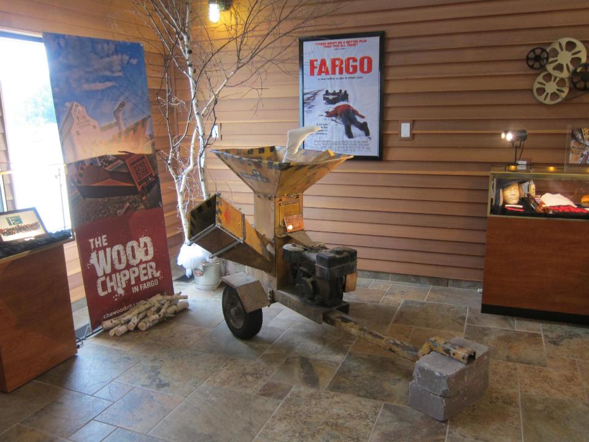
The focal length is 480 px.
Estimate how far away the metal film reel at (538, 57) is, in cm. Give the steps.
Opposite edges: (525, 57), (549, 57)
Physical size: about 22.8 cm
Size in pixels = 549 - 525 = 24 px
Depth = focal length * physical size / size in pixels = 480 * 22.8 / 24 = 456.0 cm
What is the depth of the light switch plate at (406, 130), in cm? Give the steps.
Opposite edges: (406, 121), (406, 139)
Physical size: about 19.8 cm
Size in pixels = 139 - 121 = 18 px
Depth = focal length * physical size / size in pixels = 480 * 19.8 / 18 = 528.0 cm
